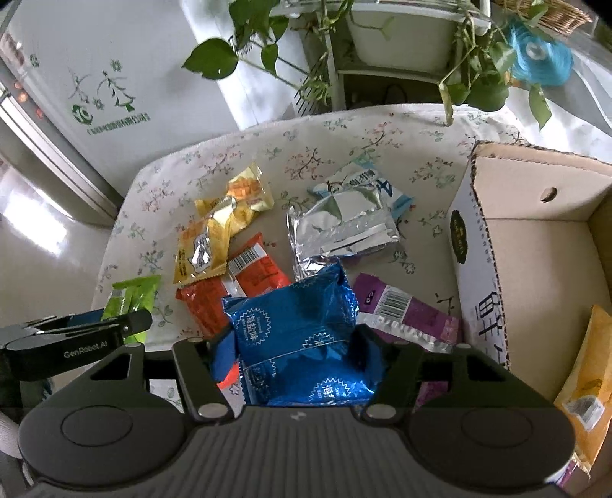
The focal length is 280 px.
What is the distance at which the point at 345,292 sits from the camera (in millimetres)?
131

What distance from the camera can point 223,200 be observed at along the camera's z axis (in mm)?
261

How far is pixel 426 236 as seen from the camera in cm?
22.6

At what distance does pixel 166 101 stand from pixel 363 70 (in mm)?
370

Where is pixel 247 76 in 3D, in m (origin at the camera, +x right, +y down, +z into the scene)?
(-0.068, -0.248, 0.316)

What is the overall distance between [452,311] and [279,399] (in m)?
0.151

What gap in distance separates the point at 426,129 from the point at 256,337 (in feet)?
1.023

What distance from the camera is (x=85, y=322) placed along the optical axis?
204mm

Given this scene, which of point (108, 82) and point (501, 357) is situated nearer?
point (501, 357)

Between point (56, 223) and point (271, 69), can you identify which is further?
point (56, 223)

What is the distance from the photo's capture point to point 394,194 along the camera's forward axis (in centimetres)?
23.4

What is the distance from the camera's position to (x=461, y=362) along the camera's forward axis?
7.1 centimetres

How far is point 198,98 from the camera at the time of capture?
303 millimetres

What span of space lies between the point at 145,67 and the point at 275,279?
1.043 ft

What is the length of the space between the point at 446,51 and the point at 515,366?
515 mm

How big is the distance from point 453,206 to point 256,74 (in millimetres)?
318

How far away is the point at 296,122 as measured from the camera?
0.341m

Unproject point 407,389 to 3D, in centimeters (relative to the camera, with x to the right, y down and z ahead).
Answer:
(2.8, 3.2, 6.3)

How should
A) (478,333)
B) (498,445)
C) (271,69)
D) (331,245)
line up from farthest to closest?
(271,69) > (331,245) > (478,333) > (498,445)

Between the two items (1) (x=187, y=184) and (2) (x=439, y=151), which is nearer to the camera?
(2) (x=439, y=151)

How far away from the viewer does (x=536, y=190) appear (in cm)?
16.1

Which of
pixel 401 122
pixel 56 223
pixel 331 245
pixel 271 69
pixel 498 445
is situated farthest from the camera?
pixel 56 223

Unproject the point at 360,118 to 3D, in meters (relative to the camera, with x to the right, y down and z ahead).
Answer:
(0.080, -0.183, 0.322)
